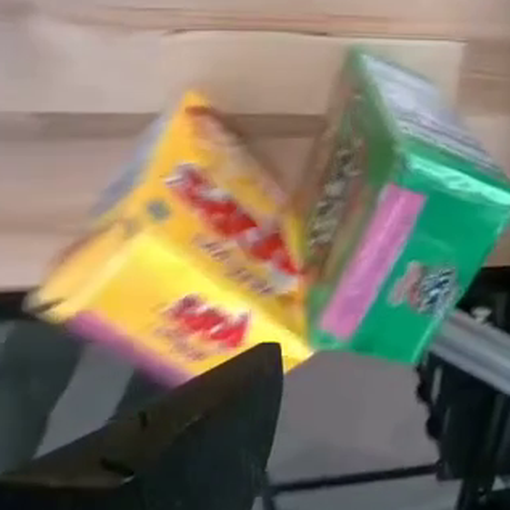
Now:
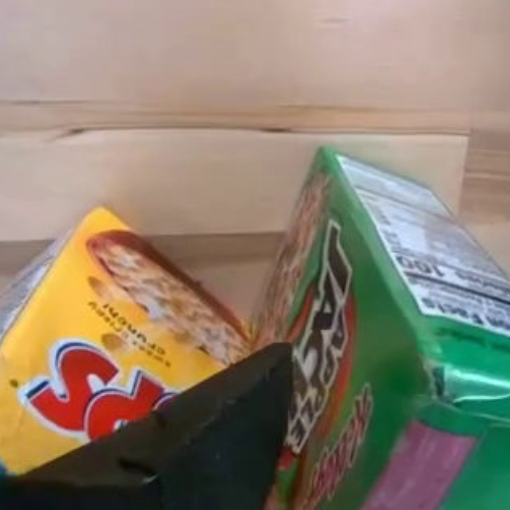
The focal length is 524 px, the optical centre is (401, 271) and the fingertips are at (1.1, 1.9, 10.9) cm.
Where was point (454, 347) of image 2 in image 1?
[415, 143]
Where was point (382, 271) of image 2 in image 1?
[380, 112]
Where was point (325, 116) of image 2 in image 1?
[354, 24]
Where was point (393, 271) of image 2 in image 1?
[387, 112]
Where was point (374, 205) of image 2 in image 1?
[383, 83]
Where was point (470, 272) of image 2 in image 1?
[443, 125]
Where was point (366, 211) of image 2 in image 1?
[375, 84]
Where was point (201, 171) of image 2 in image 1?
[265, 64]
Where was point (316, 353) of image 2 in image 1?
[342, 180]
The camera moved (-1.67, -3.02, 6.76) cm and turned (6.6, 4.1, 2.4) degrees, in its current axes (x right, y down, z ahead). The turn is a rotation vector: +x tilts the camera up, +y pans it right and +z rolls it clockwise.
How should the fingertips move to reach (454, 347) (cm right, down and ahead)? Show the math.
Match in image 1: (415, 143)
Lens distortion: small
With the camera's turn undone = (415, 143) rotated by (-6.6, -4.1, -2.4) degrees = (374, 206)
Shift in y = 206 - 347 = -141 px
Pixels from centre = 206 - 271 = -65 px
Depth = (focal length · move down - pixels from centre · move ahead) / shift = (524 · (-3.02) - (-65) · 6.76) / (-141) = (-1582.48 - (-439.4)) / (-141) = -1143.08 / (-141) = 8.1 cm
Right of the camera = (x - centre x) · depth / focal length = (454 - 401) · 8.1 / 524 = 0.8 cm
Down from the camera = (y - centre y) · depth / focal length = (347 - 271) · 8.1 / 524 = 1.2 cm
Offset = (right, down, depth) - fingertips = (0.8, 1.2, 8.1) - (1.1, 1.9, 10.9) = (-0.3, -0.7, -2.8) cm
Between the fingers? maybe
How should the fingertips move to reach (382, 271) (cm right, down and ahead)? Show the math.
Match in image 1: (380, 112)
Lens distortion: small
With the camera's turn undone = (380, 112) rotated by (-6.6, -4.1, -2.4) degrees = (338, 177)
Shift in y = 177 - 271 = -94 px
Pixels from centre = 177 - 271 = -94 px
Depth = (focal length · move down - pixels from centre · move ahead) / shift = (524 · (-3.02) - (-94) · 6.76) / (-94) = (-1582.48 - (-635.44)) / (-94) = -947.04 / (-94) = 10.1 cm
Right of the camera = (x - centre x) · depth / focal length = (382 - 401) · 10.1 / 524 = -0.4 cm
Down from the camera = (y - centre y) · depth / focal length = (271 - 271) · 10.1 / 524 = 0.0 cm
Offset = (right, down, depth) - fingertips = (-0.4, 0.0, 10.1) - (1.1, 1.9, 10.9) = (-1.5, -1.9, -0.8) cm
Between the fingers? no
